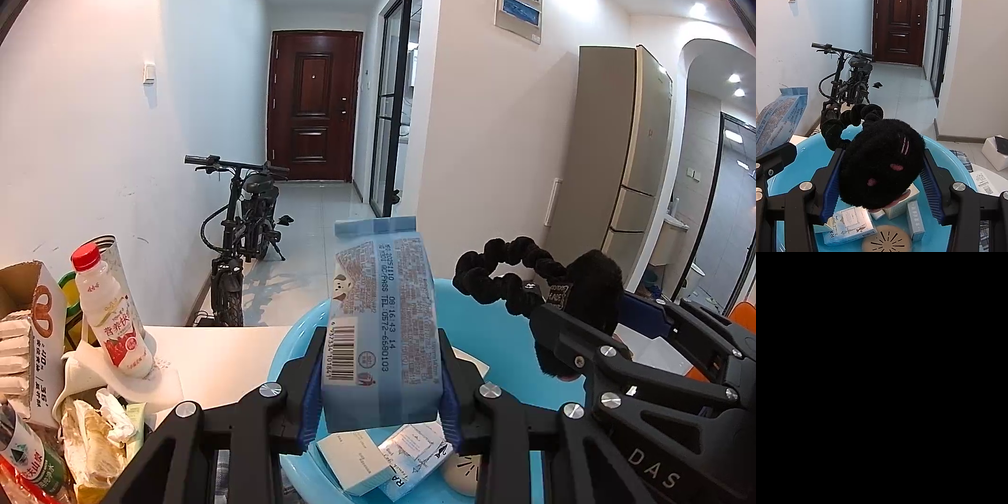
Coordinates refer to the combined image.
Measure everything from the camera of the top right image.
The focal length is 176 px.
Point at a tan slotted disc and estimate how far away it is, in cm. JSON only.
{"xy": [886, 245], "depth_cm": 21.3}
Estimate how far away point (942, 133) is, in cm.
160.6
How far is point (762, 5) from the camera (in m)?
0.74
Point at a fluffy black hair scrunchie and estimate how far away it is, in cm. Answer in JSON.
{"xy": [882, 165], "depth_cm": 9.1}
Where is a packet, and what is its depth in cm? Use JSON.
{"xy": [777, 123], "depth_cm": 12.6}
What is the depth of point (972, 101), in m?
1.40
